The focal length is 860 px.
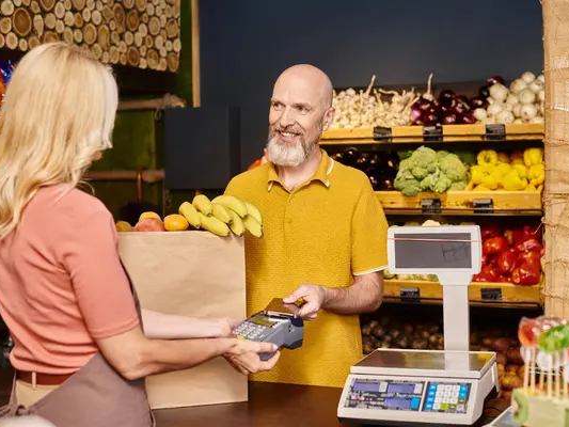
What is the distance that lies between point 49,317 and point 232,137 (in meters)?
4.45

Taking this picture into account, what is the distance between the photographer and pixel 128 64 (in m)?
6.11

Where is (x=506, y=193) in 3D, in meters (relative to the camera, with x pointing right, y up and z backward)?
(1.34, 0.12, -5.21)

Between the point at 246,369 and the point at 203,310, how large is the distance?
0.92 ft

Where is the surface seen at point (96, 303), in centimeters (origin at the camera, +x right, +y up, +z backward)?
(-38, -18, -177)

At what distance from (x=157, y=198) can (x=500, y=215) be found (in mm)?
2815

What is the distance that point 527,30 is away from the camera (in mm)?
5811

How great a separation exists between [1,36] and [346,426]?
354 cm

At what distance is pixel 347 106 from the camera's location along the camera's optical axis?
5.82m

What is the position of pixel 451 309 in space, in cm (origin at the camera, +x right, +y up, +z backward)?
(47, -27, -246)

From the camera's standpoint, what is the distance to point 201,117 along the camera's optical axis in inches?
241

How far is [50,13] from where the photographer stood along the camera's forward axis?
17.4 feet

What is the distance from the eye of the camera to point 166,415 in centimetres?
242

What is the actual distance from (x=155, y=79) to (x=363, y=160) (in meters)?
1.81

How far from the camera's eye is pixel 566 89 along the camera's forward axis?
275cm

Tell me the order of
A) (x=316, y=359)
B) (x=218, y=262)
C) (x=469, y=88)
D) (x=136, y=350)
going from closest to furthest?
(x=136, y=350), (x=218, y=262), (x=316, y=359), (x=469, y=88)

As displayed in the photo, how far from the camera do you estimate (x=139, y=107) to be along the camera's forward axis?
6745 mm

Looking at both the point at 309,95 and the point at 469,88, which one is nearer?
the point at 309,95

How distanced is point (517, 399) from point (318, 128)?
1512mm

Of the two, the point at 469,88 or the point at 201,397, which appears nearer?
the point at 201,397

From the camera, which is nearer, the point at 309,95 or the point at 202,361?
the point at 202,361

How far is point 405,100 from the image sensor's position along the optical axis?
586 centimetres

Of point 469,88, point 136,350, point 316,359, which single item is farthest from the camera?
point 469,88
